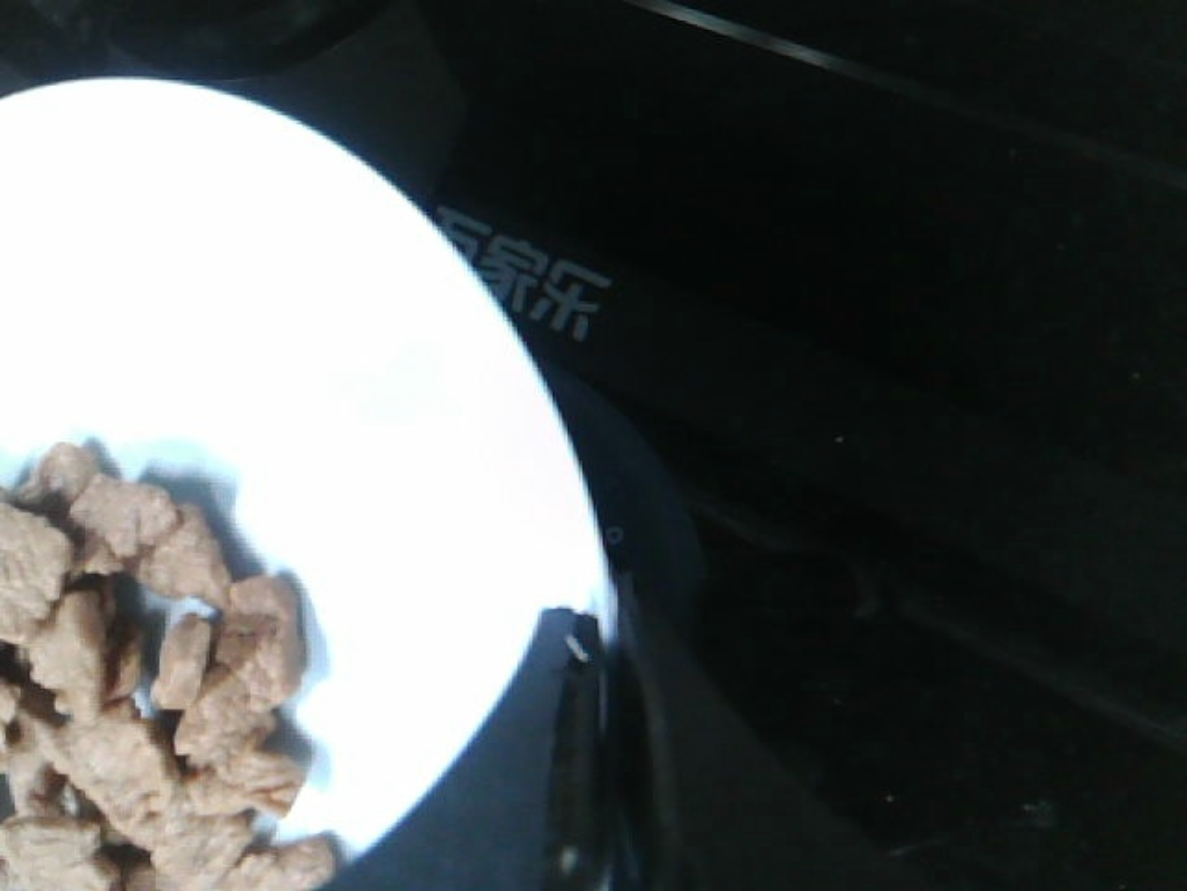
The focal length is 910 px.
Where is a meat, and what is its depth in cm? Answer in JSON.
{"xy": [34, 552], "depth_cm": 14.8}
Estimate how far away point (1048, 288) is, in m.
0.178
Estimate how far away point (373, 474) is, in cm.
13.8
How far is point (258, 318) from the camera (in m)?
0.139
